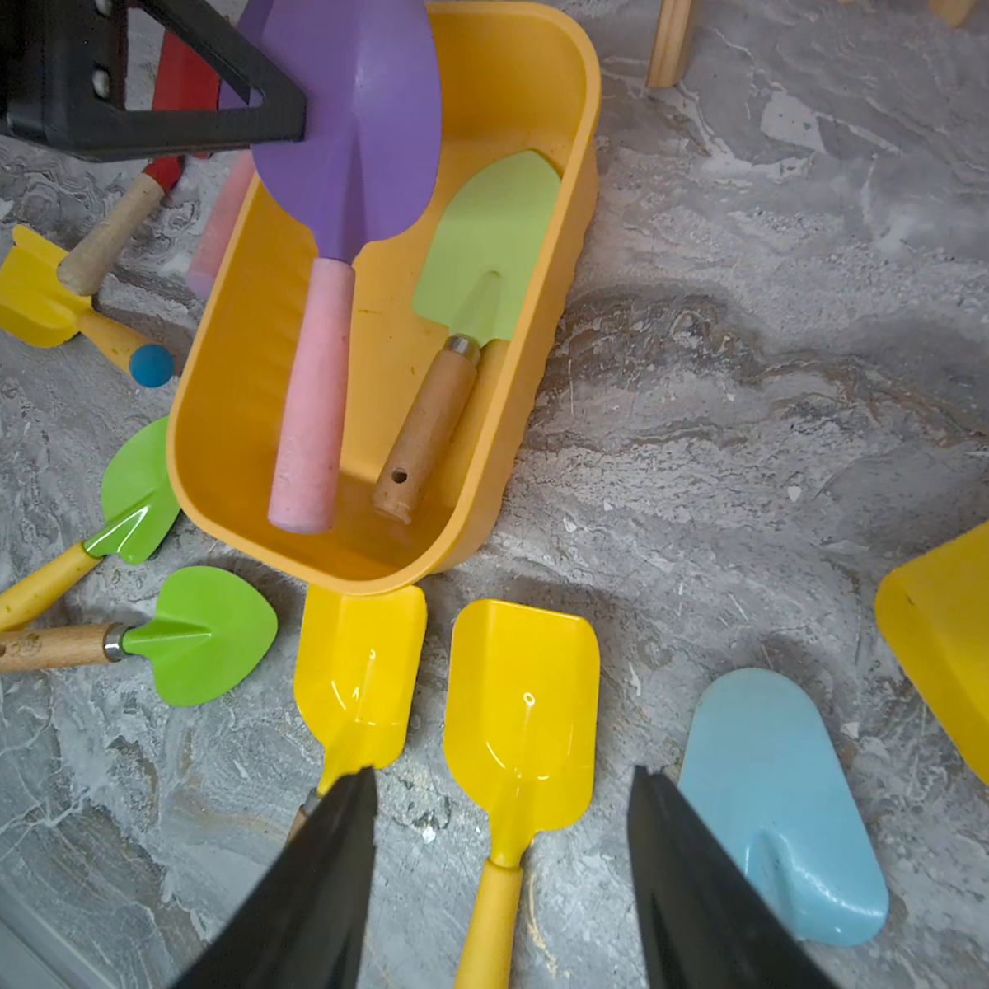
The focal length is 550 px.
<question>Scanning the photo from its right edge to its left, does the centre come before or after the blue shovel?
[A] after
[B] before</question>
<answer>A</answer>
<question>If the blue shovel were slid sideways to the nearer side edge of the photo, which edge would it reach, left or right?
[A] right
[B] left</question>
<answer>A</answer>
